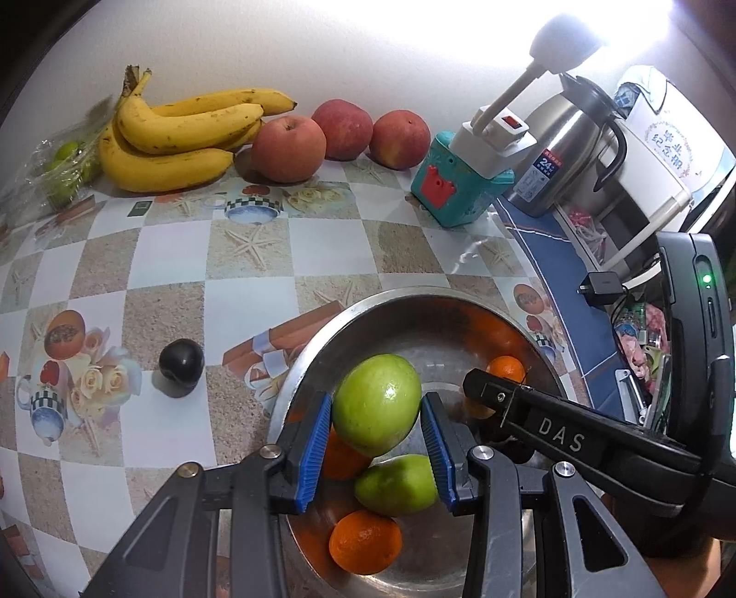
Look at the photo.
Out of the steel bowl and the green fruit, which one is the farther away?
My answer is the steel bowl.
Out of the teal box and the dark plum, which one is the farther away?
My answer is the teal box.
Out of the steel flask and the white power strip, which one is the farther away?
My answer is the steel flask.
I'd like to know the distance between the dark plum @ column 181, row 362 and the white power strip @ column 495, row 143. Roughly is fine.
27 cm
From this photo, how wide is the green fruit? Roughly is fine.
About 4 cm.
